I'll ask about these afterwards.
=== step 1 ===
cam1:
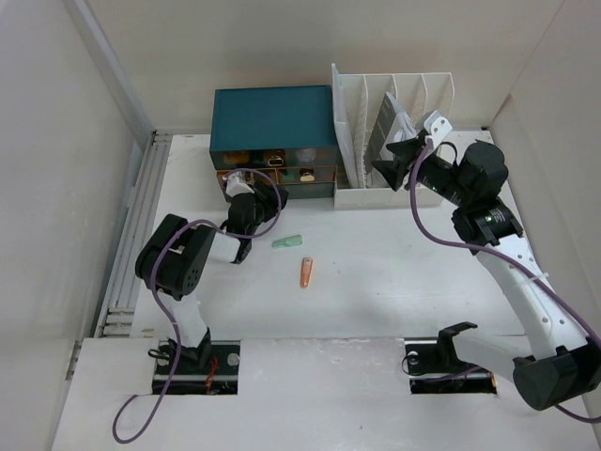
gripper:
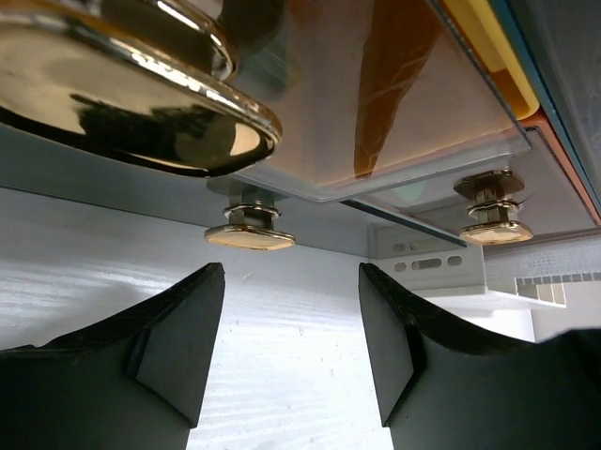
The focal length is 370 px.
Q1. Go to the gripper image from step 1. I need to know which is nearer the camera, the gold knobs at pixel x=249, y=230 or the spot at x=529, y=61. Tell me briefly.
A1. The spot at x=529, y=61, by the look of it.

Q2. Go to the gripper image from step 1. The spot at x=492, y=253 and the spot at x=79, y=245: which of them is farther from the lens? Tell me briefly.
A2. The spot at x=492, y=253 is deeper.

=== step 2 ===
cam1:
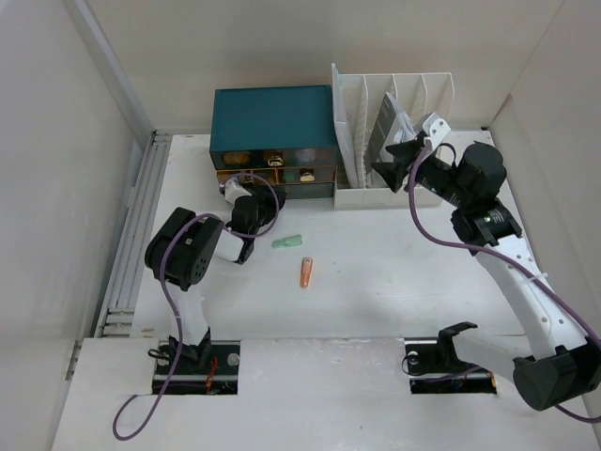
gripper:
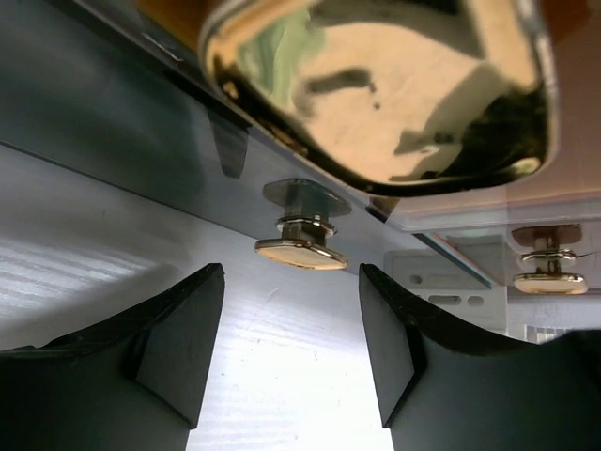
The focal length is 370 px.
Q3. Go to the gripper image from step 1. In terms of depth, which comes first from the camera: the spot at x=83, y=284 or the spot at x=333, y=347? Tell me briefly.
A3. Should be the spot at x=83, y=284.

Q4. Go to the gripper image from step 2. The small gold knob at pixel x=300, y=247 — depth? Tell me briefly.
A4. Somewhere near 13.2 centimetres.

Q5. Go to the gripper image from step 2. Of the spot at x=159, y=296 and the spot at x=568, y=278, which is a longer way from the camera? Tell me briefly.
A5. The spot at x=568, y=278 is farther.

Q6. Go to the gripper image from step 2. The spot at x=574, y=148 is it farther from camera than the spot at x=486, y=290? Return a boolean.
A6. false

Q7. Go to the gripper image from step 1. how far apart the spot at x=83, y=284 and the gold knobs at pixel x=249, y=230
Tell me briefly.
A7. Somewhere around 7.1 centimetres.

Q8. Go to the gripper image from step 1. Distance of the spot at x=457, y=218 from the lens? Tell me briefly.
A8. Its depth is about 18.7 centimetres.

